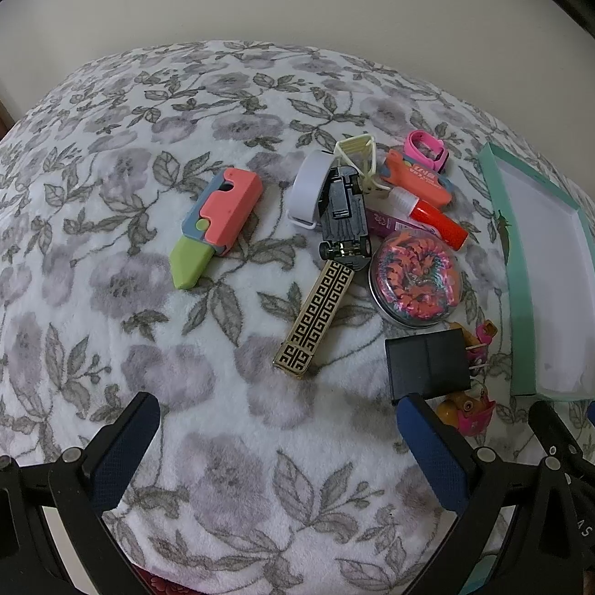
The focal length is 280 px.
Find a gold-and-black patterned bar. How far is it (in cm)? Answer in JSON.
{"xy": [317, 312], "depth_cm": 17.7}
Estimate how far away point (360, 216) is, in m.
0.18
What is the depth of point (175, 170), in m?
0.23
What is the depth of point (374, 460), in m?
0.17
